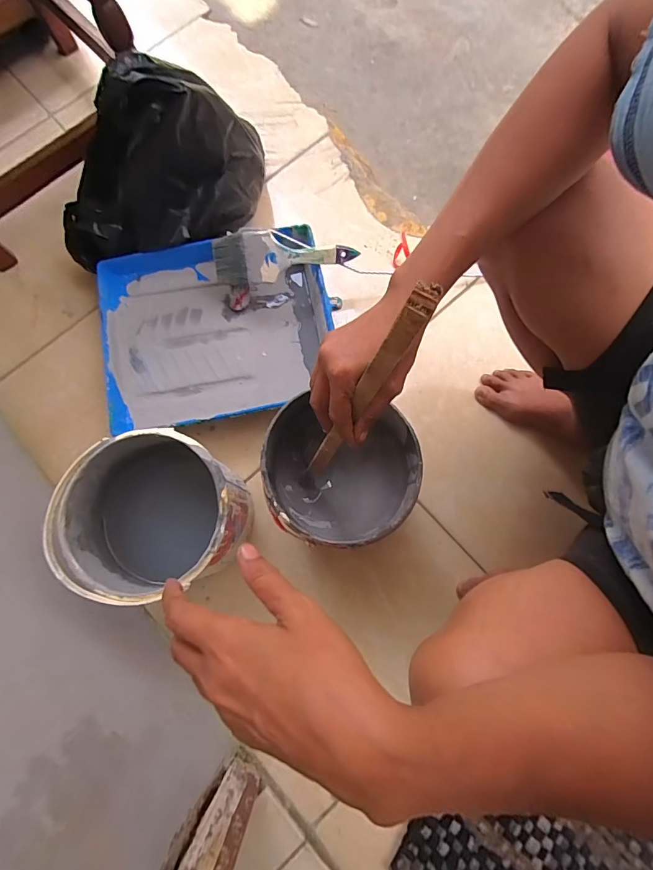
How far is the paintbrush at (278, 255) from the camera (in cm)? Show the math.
Edges: (215, 273), (357, 251)
True size parallel to the image plane ≈ 21.3 cm
Size in the image = sqrt((357 - 215)^2 + (273 - 251)^2) = 144 px
Focal length ≈ 420 px
Depth = focal length * true size / size in the image = 420 * 21.3 / 144 = 62.1 cm
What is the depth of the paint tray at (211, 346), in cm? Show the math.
Edges: (101, 326), (333, 326)
True size parallel to the image plane ≈ 36.5 cm
Size in the image = 333 - 101 = 232 px
Depth = focal length * true size / size in the image = 420 * 36.5 / 232 = 66.1 cm
